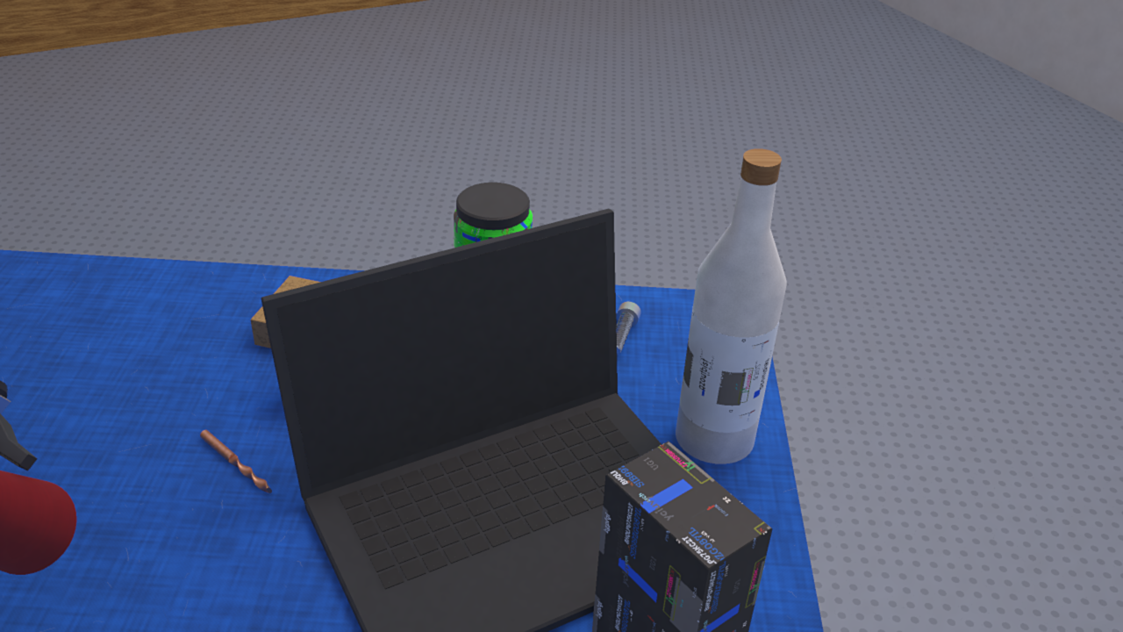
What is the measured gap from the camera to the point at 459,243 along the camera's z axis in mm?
1074

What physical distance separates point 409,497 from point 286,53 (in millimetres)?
3452

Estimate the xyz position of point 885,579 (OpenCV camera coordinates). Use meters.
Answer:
(0.642, 0.522, 2.043)

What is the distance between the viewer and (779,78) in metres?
3.986

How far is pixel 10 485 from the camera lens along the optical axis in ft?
2.127

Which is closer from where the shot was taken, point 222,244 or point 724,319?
point 724,319

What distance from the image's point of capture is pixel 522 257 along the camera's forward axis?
0.905 meters

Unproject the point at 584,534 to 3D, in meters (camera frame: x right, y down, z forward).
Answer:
(0.020, 0.185, 0.876)

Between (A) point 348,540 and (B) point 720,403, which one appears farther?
(B) point 720,403

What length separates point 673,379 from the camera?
106.3 centimetres

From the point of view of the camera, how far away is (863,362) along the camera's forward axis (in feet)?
8.506

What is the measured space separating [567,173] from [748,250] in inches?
98.92

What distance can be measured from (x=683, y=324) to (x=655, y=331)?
3.5 cm

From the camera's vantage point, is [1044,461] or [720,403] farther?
[1044,461]

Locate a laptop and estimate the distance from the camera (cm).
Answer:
[461,427], 94.7 cm

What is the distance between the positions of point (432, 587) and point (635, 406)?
0.297 metres

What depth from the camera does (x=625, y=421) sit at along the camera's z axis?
99.1cm

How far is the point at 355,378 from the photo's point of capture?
87.2cm
